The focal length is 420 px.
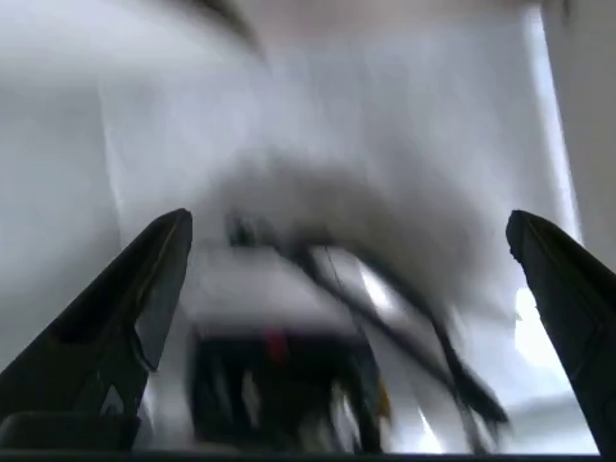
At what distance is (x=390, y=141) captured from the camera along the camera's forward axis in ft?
2.282

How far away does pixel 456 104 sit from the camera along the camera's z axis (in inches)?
25.53

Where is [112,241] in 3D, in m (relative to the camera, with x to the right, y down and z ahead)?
(-0.424, 0.024, 0.924)

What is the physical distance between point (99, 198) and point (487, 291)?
0.778m

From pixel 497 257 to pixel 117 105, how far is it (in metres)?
0.783

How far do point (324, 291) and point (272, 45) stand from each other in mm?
359

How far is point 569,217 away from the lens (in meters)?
0.626

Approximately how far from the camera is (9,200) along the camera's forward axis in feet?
2.341

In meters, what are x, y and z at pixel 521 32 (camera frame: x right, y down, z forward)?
(0.313, -0.290, 0.600)

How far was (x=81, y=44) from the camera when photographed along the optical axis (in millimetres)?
492

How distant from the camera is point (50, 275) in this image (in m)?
0.790

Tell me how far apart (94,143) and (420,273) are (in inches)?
27.45

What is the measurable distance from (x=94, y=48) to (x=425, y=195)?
0.512 m

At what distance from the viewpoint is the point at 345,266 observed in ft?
1.768

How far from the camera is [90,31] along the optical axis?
45.5cm

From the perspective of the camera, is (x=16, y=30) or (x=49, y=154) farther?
(x=49, y=154)

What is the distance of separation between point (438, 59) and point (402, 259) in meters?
0.330

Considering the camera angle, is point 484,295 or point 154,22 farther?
point 484,295

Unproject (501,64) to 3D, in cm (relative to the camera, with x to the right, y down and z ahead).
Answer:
(28.9, -24.9, 61.6)

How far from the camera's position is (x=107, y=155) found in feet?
2.959

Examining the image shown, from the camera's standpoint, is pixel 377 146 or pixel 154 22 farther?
pixel 377 146
